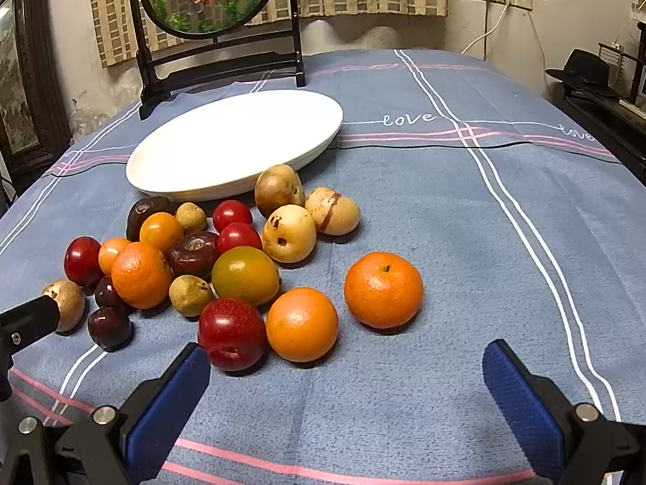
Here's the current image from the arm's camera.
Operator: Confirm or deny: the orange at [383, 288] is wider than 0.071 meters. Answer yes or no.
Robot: No
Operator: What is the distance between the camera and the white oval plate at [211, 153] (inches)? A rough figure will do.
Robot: About 14 inches
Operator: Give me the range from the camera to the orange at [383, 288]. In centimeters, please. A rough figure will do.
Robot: About 17 centimeters
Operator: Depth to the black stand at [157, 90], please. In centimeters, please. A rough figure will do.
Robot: About 57 centimeters
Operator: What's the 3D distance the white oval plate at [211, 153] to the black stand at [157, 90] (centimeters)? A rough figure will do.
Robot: About 41 centimeters
